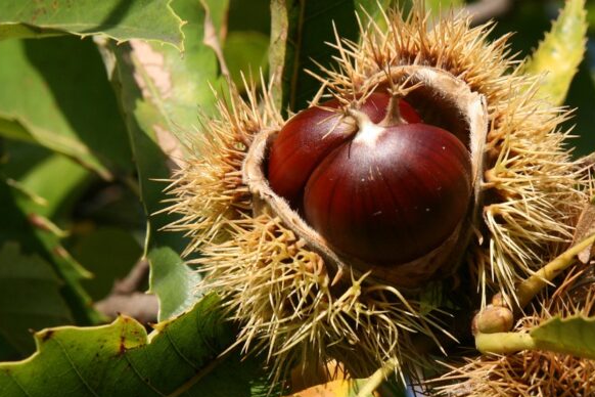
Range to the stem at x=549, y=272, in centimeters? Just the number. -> 26.4
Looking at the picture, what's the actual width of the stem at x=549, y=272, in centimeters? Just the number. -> 0.3
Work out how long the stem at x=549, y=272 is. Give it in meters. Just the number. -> 0.019
